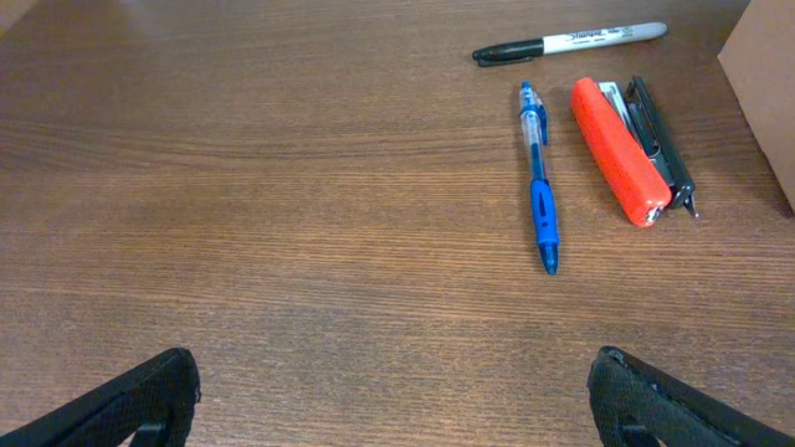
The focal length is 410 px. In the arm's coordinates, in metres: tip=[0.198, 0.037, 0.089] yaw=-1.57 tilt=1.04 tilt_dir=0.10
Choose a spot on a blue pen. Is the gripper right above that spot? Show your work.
Blue pen: at (534, 112)
Where the gripper would land: (432, 423)
Gap right in the picture ~ 0.074 m
Gap up in the picture ~ 0.179 m
Picture right, in the arm's axes = (cos(yaw), sin(yaw)) = (cos(-1.57), sin(-1.57)) = (0.001, -1.000)
Picture up, in the arm's axes = (-sin(yaw), cos(yaw)) = (1.000, 0.001)
Move = gap right * picture right + gap up * picture up = 0.074 * (0.001, -1.000) + 0.179 * (1.000, 0.001) = (0.179, -0.074) m
New position = tip + move = (0.198, 0.037) + (0.179, -0.074) = (0.377, -0.037) m
Length of the move = sqrt(0.179**2 + (-0.074)**2) = 0.194 m
Lined up (within 0.02 m)? 0.194 >= 0.02, so no
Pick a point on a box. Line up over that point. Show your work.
Box: at (758, 54)
Where the gripper would land: (432, 423)
Gap right in the picture ~ 0.199 m
Gap up in the picture ~ 0.187 m
Picture right, in the arm's axes = (cos(yaw), sin(yaw)) = (cos(-1.57), sin(-1.57)) = (0.001, -1.000)
Picture up, in the arm's axes = (-sin(yaw), cos(yaw)) = (1.000, 0.001)
Move = gap right * picture right + gap up * picture up = 0.199 * (0.001, -1.000) + 0.187 * (1.000, 0.001) = (0.187, -0.199) m
New position = tip + move = (0.198, 0.037) + (0.187, -0.199) = (0.385, -0.162) m
Length of the move = sqrt(0.187**2 + (-0.199)**2) = 0.273 m
Already lined up (within 0.02 m)? 0.273 >= 0.02, so no
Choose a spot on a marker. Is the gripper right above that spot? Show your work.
Marker: at (514, 51)
Where the gripper would land: (432, 423)
Gap right in the picture ~ 0.071 m
Gap up in the picture ~ 0.245 m
Picture right, in the arm's axes = (cos(yaw), sin(yaw)) = (cos(-1.57), sin(-1.57)) = (0.001, -1.000)
Picture up, in the arm's axes = (-sin(yaw), cos(yaw)) = (1.000, 0.001)
Move = gap right * picture right + gap up * picture up = 0.071 * (0.001, -1.000) + 0.245 * (1.000, 0.001) = (0.245, -0.071) m
New position = tip + move = (0.198, 0.037) + (0.245, -0.071) = (0.443, -0.034) m
Length of the move = sqrt(0.245**2 + (-0.071)**2) = 0.255 m
Lined up (within 0.02 m)? 0.255 >= 0.02, so no
